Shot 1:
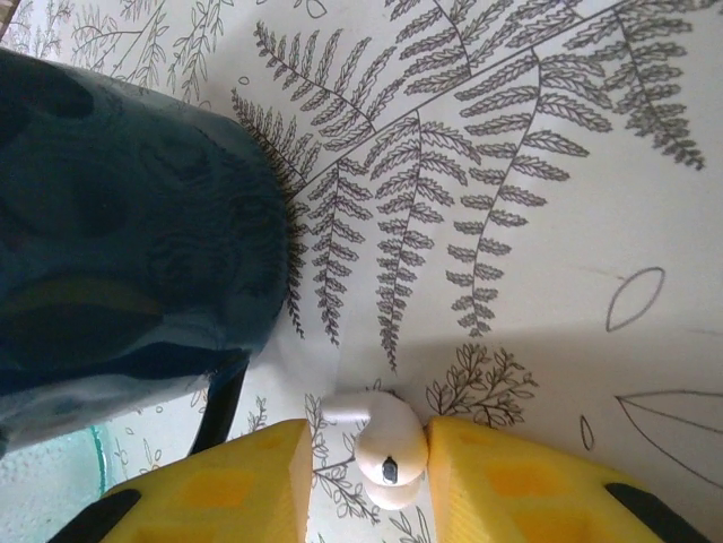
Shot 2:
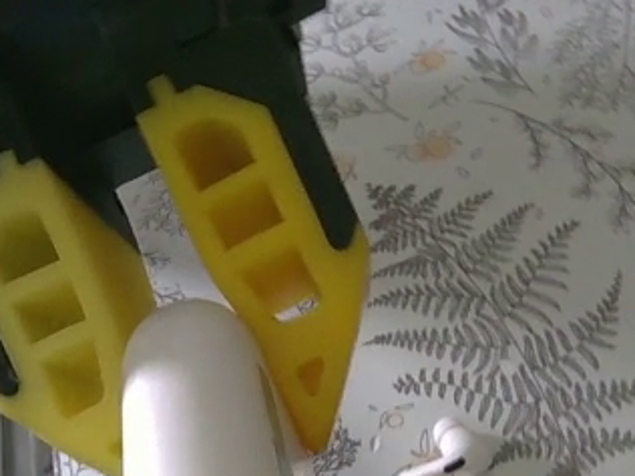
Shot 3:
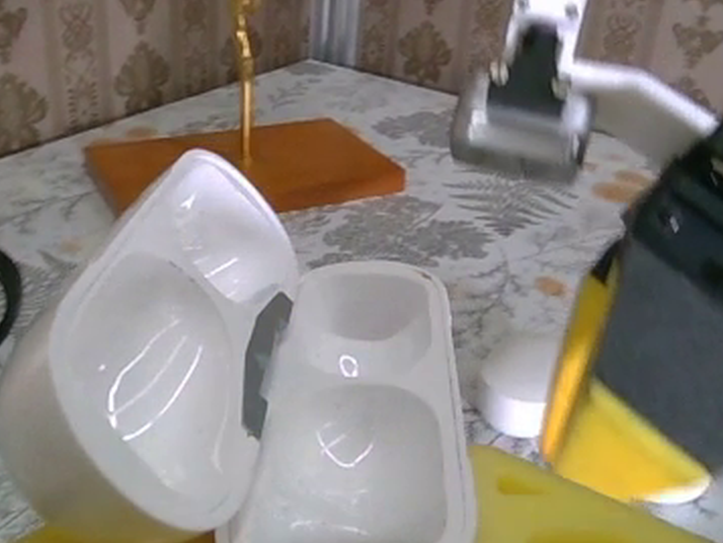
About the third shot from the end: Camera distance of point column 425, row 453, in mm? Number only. 93
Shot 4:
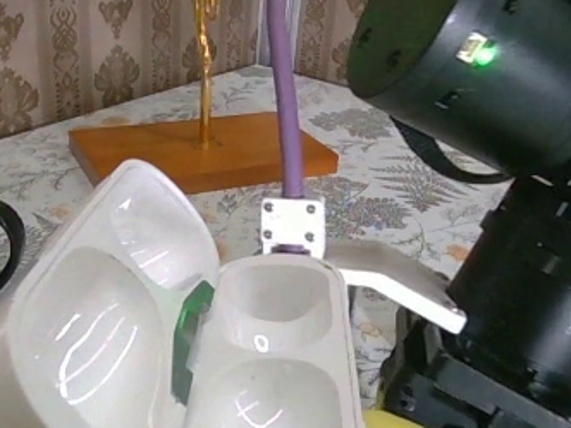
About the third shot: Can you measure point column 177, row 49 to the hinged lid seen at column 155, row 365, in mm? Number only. 723
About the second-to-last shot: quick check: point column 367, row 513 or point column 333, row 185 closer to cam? point column 367, row 513
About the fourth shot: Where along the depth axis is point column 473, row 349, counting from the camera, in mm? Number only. 216
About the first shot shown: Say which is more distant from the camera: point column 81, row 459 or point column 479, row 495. point column 81, row 459
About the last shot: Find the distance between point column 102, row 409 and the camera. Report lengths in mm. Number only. 60
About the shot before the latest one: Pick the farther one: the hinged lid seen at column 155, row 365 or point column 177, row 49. point column 177, row 49
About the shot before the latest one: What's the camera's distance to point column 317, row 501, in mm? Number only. 67
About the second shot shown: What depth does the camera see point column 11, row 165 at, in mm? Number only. 122
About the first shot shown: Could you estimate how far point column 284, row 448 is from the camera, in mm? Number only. 77
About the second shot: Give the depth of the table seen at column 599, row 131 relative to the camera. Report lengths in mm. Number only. 371
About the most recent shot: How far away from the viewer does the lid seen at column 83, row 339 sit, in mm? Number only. 64
